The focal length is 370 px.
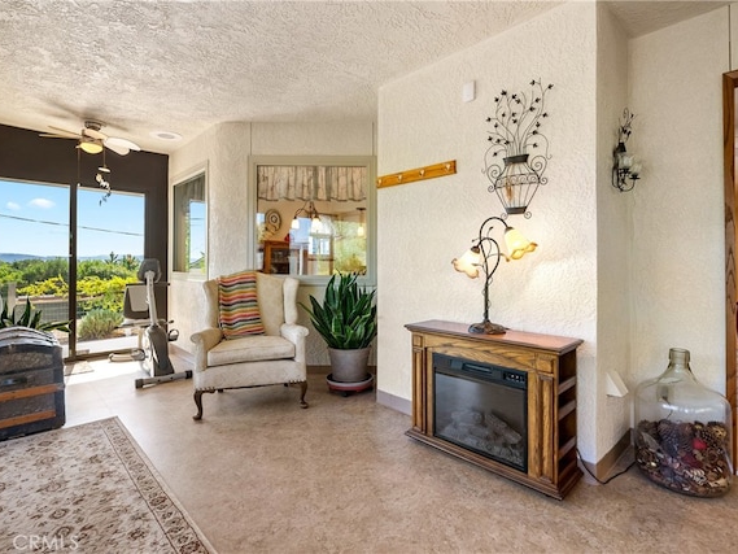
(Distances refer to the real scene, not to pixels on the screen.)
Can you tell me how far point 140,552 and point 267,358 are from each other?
1.50m

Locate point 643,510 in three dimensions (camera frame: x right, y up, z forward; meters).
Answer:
(1.29, -1.10, 1.72)

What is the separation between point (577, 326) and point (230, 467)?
6.87 ft

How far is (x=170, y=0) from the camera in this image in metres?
2.08

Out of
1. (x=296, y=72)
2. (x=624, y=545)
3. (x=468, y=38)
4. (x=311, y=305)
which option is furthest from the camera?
(x=311, y=305)

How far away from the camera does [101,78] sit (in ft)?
9.72

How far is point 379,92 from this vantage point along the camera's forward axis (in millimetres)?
3141

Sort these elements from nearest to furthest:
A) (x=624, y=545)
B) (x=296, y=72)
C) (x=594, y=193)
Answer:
(x=624, y=545)
(x=594, y=193)
(x=296, y=72)

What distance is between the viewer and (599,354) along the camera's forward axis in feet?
6.46

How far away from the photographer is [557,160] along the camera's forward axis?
2084 millimetres

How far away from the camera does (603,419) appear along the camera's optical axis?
203cm

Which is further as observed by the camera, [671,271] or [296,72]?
[296,72]

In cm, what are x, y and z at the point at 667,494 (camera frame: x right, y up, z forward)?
(150, -109, 184)

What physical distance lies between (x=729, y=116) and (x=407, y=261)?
204 cm

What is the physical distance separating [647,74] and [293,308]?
3080mm

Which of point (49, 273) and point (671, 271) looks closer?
point (671, 271)

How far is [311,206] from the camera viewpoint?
13.4 ft

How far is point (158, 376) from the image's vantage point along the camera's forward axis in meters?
3.69

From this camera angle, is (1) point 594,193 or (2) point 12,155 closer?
(1) point 594,193

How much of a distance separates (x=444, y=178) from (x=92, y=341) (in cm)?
463

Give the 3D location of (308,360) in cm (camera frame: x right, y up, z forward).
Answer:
(-64, -88, 398)

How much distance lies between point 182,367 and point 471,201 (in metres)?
3.58

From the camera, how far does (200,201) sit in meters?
4.46
